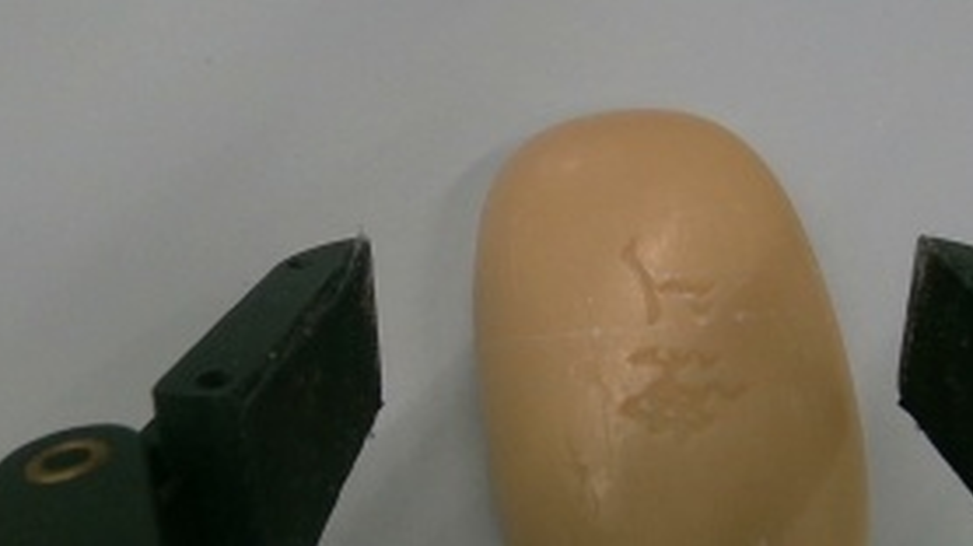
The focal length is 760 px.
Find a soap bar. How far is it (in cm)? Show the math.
Location: (670, 411)
Edges: (483, 410), (845, 369)
Size in the image = √((845 − 483)² + (410 − 369)²) = 364 px
Actual size ≈ 5.5 cm
Distance = focal length × actual size / size in the image = 760 × 5.5 / 364 = 11.5 cm
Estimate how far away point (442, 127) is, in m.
0.154
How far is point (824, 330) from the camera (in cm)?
11.7
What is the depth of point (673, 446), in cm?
10.6
